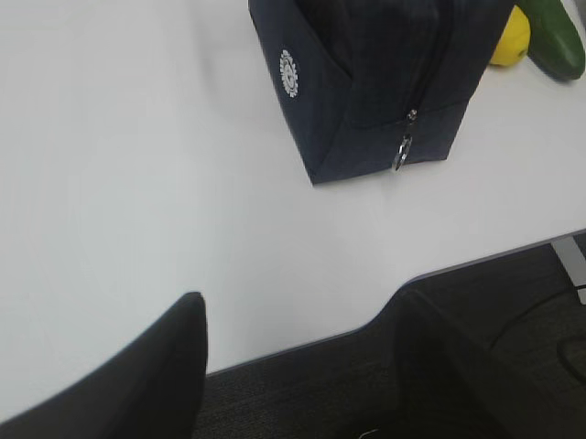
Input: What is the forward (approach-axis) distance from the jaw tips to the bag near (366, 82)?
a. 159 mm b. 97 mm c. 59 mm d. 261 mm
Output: a. 159 mm
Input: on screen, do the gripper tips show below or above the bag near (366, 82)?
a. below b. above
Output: a. below
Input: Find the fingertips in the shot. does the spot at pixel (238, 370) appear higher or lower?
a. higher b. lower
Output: b. lower
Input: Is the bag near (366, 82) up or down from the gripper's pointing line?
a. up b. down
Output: a. up
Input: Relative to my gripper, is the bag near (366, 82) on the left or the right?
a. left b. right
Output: b. right
